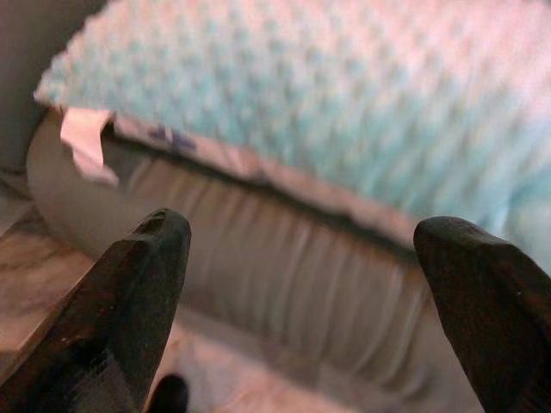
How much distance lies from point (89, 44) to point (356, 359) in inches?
11.43

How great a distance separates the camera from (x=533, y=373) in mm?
60

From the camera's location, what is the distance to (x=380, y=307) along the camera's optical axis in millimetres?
219

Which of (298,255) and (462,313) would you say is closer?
(462,313)

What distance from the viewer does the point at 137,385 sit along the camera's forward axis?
0.068 m

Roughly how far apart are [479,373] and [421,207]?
14.3cm

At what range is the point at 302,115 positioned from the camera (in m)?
0.213

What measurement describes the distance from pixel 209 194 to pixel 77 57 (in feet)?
0.461

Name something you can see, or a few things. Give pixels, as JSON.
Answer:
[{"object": "pillow", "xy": [328, 102]}]

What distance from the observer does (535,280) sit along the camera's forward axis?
6.4cm

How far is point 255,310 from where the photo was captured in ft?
0.830

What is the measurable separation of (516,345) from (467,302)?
14 millimetres

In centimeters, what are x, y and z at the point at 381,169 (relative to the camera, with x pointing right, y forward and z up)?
(6.3, 20.8, 2.0)

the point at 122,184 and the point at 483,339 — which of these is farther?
the point at 122,184

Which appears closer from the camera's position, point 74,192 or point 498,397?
point 498,397

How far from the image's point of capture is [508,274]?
0.065 meters

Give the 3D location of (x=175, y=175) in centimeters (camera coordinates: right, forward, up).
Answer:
(-8.2, 28.8, 2.3)

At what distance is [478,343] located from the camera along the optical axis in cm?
7.4
